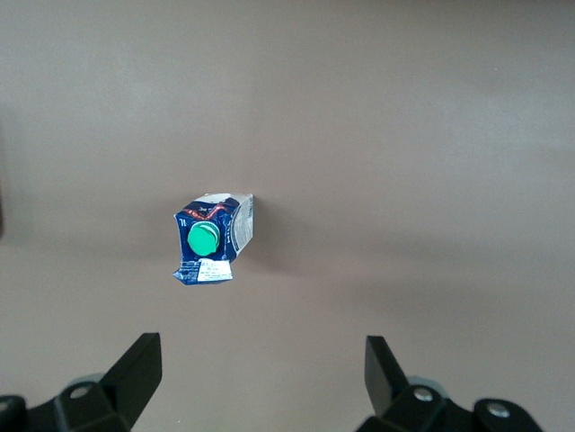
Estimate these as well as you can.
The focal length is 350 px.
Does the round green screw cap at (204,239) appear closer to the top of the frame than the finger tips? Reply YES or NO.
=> YES
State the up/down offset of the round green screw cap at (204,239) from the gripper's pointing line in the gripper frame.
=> Up by 1.5 centimetres
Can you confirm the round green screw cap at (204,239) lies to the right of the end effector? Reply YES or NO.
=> NO
